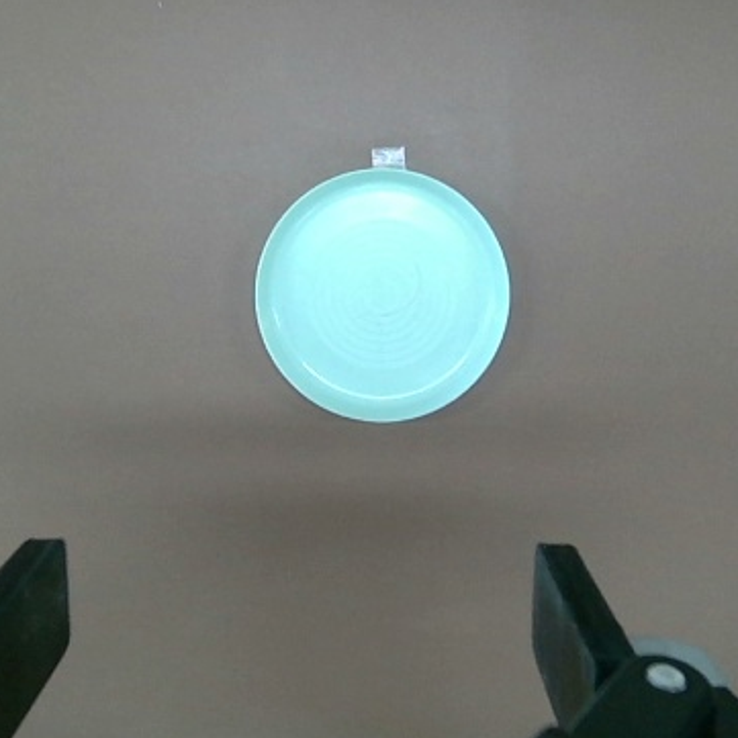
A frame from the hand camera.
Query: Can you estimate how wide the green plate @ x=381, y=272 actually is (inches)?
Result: Approximately 7 inches.
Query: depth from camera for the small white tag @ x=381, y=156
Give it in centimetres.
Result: Approximately 59 centimetres.
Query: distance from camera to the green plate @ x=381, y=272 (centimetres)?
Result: Approximately 59 centimetres.
